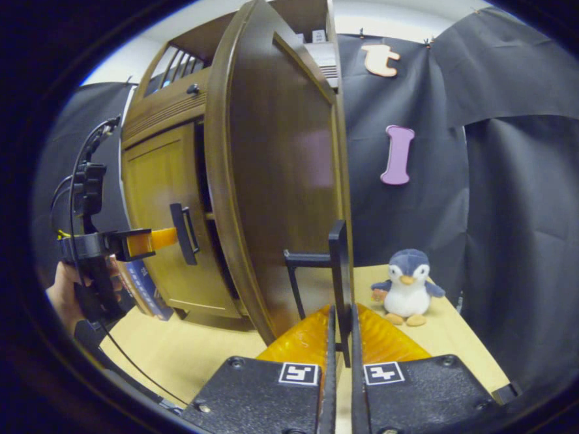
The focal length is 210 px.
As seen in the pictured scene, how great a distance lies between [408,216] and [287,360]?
40.24 inches

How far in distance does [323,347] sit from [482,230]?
3.104 feet

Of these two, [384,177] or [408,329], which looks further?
[384,177]

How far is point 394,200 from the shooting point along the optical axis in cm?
91.4

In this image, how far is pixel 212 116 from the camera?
0.298 feet

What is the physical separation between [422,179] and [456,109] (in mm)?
441

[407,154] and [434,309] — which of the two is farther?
[407,154]

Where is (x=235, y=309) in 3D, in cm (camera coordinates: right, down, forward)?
(-15.5, 26.7, 48.7)

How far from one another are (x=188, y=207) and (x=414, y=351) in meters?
0.447

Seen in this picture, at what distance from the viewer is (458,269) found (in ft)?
2.693

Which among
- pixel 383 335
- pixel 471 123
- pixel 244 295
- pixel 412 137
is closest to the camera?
pixel 383 335

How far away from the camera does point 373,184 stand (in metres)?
0.930

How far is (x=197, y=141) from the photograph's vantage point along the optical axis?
1.212ft

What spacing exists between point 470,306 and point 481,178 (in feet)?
2.457

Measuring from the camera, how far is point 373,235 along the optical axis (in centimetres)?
99.3

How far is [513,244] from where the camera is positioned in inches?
15.19

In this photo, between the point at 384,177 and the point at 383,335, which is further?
the point at 384,177

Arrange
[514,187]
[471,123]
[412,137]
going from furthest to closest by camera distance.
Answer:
[412,137] > [471,123] > [514,187]

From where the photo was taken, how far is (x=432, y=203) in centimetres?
84.0

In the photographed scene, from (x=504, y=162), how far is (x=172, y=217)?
3.108 feet

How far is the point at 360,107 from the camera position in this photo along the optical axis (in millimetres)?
844

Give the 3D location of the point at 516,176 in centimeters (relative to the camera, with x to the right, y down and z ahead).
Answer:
(66.9, -16.2, 33.6)

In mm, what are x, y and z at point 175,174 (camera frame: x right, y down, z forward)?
(-248, -100, 389)
